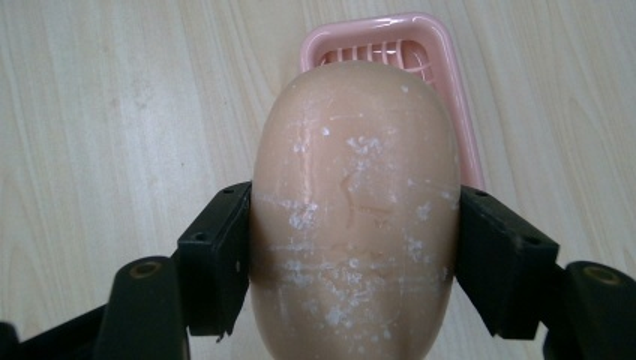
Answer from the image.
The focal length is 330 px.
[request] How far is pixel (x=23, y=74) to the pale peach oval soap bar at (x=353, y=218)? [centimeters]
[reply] 23.9
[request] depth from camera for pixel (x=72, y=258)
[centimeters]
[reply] 18.9
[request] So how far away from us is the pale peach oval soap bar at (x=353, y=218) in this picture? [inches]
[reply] 2.7
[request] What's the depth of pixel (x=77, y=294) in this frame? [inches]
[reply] 7.4
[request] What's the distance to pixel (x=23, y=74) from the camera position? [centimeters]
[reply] 19.8
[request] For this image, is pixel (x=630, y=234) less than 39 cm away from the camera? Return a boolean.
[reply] true
